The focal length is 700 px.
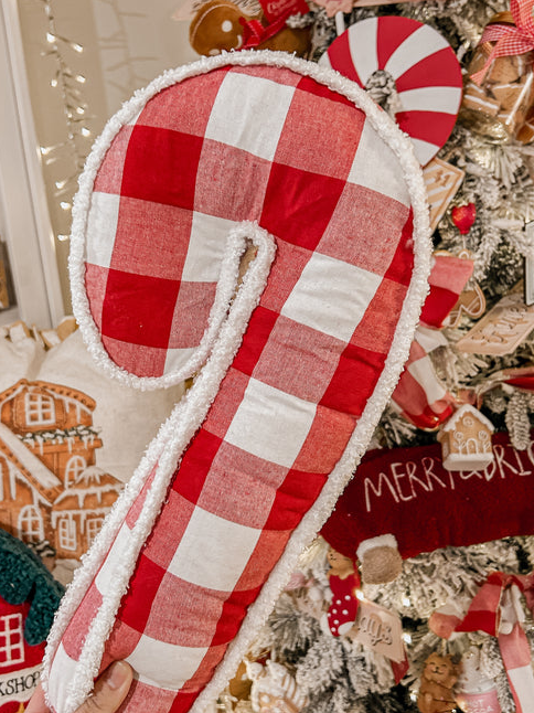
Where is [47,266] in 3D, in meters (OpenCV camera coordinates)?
(-0.38, -0.15, 1.19)

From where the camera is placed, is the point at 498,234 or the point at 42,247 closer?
the point at 498,234

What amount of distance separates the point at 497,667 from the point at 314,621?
27 centimetres

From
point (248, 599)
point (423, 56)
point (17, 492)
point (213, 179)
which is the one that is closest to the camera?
point (213, 179)

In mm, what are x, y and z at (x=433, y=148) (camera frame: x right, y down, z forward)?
(195, -245, 835)

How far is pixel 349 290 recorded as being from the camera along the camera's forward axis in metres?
0.55

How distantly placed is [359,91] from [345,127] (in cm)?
4

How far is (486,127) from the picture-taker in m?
0.87

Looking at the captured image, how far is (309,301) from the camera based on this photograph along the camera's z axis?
1.83 feet

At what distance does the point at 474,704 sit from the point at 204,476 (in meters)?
0.70

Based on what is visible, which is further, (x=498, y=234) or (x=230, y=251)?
(x=498, y=234)

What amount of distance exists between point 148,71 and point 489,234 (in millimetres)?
841

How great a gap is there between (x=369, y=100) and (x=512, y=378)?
1.87 feet

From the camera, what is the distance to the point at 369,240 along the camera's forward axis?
546mm

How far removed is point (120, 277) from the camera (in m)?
0.56

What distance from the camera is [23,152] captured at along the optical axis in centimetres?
113

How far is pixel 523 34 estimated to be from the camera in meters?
0.83

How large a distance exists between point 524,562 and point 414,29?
788 mm

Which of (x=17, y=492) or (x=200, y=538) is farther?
(x=17, y=492)

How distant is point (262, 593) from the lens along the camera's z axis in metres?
0.65

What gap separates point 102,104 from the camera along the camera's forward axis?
1.36 metres

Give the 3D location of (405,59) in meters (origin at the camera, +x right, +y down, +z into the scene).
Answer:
(0.16, -0.35, 0.82)

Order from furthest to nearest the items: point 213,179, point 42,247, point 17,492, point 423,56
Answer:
1. point 42,247
2. point 17,492
3. point 423,56
4. point 213,179
